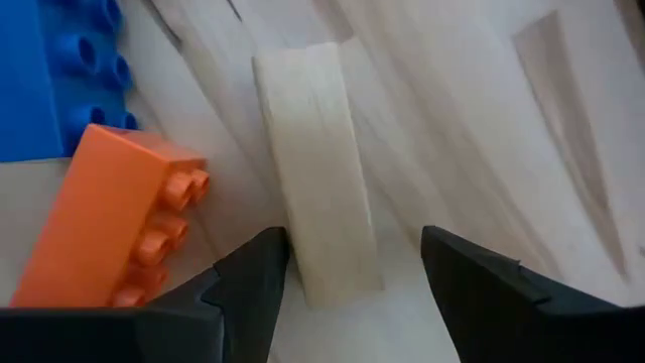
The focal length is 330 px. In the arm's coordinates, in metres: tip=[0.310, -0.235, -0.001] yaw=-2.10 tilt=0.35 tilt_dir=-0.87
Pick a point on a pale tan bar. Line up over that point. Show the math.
Pale tan bar: at (317, 172)
Spot straight below the gripper: (359, 238)
Offset right in the image ≈ -0.015 m
Offset up in the image ≈ 0.021 m
Image right, in the arm's axes = (cos(yaw), sin(yaw)) = (cos(-2.10), sin(-2.10)) = (-0.505, -0.863)
Image up, in the arm's axes = (-sin(yaw), cos(yaw)) = (0.863, -0.505)
Move = offset right × image right + offset up × image up = -0.015 × (-0.505, -0.863) + 0.021 × (0.863, -0.505) = (0.026, 0.002) m
Target = tip + move = (0.310, -0.235) + (0.026, 0.002) = (0.336, -0.233) m
Length of the move = √(0.026² + 0.002²) = 0.026 m
Already lined up (within 0.02 m)? 0.026 ≥ 0.02, so no
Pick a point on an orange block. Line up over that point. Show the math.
Orange block: at (111, 222)
Spot straight below the gripper: (359, 238)
Offset right in the image ≈ -0.064 m
Offset up in the image ≈ 0.010 m
Image right, in the arm's axes = (cos(yaw), sin(yaw)) = (cos(-2.10), sin(-2.10)) = (-0.505, -0.863)
Image up, in the arm's axes = (-sin(yaw), cos(yaw)) = (0.863, -0.505)
Move = offset right × image right + offset up × image up = -0.064 × (-0.505, -0.863) + 0.010 × (0.863, -0.505) = (0.041, 0.050) m
Target = tip + move = (0.310, -0.235) + (0.041, 0.050) = (0.351, -0.185) m
Length of the move = √(0.041² + 0.050²) = 0.065 m
Already lined up (within 0.02 m)? 0.065 ≥ 0.02, so no
